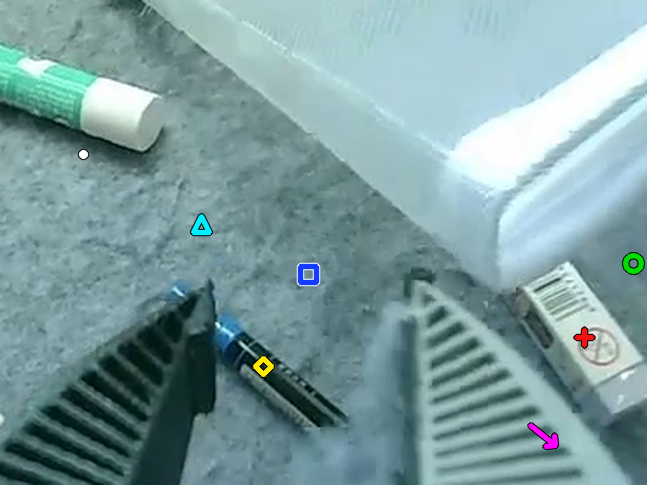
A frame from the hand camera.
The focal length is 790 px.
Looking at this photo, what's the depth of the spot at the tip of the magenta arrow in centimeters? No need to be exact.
9 centimetres
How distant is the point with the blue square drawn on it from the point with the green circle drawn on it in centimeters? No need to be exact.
9 centimetres
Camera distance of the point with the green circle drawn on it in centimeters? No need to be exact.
24 centimetres
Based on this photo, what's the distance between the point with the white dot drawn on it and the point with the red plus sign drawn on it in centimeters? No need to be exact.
17 centimetres
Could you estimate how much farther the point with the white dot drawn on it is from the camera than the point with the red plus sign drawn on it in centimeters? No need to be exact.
5 centimetres
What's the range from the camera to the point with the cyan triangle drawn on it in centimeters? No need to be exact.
25 centimetres
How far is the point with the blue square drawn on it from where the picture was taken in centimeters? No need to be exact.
24 centimetres
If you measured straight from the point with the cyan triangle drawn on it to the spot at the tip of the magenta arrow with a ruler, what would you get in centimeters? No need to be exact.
17 centimetres
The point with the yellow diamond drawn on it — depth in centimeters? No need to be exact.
22 centimetres
